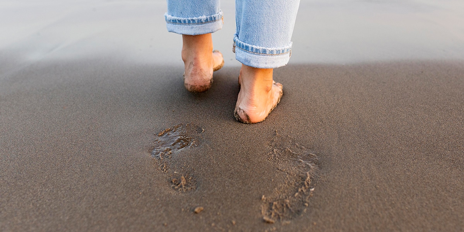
the rolled denim cuff at (194, 24) major axis length - 165 millimetres
camera range to the rolled denim cuff at (194, 24) - 1068 millimetres
